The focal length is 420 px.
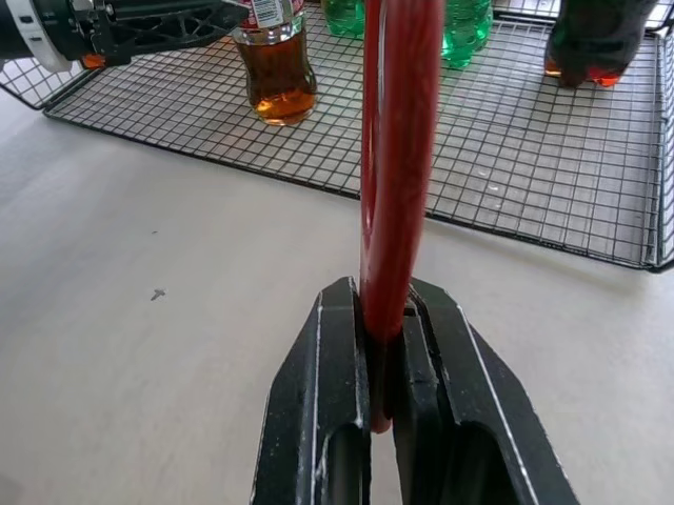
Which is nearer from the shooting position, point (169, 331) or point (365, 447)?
point (365, 447)

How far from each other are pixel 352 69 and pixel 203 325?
0.255 meters

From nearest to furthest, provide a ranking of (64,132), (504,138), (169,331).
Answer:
(169,331) < (504,138) < (64,132)

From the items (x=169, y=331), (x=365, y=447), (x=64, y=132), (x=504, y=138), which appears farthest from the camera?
(x=64, y=132)

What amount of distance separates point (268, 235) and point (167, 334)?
8.3 centimetres

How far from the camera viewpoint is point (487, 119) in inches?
12.12

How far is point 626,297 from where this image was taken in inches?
8.32

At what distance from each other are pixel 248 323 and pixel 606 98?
304mm

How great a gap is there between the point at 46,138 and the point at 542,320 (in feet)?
1.322

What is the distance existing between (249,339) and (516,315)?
140 millimetres

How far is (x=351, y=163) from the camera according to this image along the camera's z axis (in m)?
0.294

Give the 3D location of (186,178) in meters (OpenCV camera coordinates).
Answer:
(-0.107, -0.054, 0.304)

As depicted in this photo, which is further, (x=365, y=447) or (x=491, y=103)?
(x=491, y=103)

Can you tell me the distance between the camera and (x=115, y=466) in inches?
7.50

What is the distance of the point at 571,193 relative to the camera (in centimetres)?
25.6

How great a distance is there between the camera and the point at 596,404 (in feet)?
0.600

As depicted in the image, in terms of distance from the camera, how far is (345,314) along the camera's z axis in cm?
7.3

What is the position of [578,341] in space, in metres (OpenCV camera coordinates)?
(0.120, 0.044, 0.201)

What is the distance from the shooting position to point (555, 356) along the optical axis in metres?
0.198

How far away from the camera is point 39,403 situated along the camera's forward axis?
21.3 centimetres

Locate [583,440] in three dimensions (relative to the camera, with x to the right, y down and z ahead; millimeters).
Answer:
(107, 81, 175)

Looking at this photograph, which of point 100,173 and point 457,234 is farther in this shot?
point 100,173

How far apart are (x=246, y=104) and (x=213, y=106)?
0.029m
